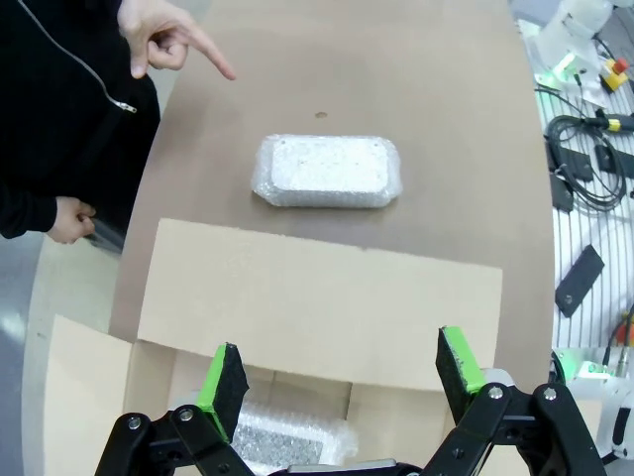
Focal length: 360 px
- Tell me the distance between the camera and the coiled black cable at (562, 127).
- 0.638 m from the camera.
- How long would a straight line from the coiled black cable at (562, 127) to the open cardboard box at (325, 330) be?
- My estimate is 0.715 m.
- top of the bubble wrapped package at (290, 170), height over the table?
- Its top is 0.053 m up.
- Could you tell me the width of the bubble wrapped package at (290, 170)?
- My estimate is 0.085 m.
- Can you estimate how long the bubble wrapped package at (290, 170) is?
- 0.172 m end to end.
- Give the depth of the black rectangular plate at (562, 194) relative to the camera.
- Depth: 0.592 m.
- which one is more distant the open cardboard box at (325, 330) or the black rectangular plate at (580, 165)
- That's the black rectangular plate.
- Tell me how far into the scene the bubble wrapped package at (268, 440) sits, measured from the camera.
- Its depth is about 0.334 m.
